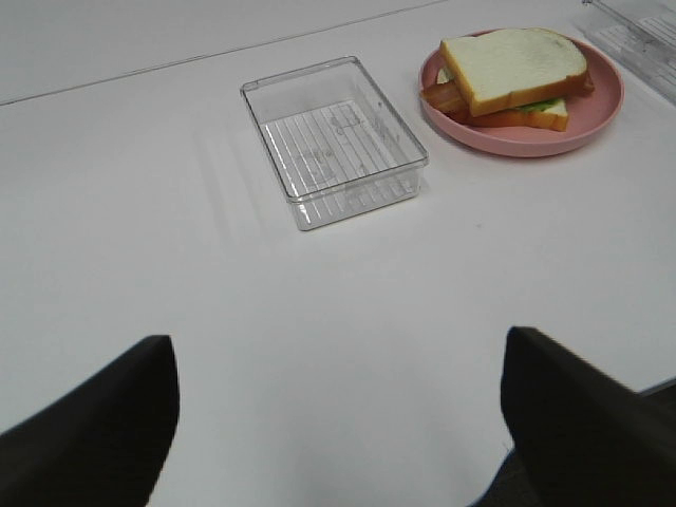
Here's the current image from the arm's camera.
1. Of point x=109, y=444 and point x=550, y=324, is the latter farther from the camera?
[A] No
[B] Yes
B
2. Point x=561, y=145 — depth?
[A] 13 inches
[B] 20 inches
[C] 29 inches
B
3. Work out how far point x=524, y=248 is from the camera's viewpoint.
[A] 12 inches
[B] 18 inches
B
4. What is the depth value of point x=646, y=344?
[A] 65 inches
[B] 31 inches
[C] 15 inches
C
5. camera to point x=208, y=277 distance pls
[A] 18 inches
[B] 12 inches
A
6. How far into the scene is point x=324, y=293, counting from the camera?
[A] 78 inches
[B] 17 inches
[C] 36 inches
B
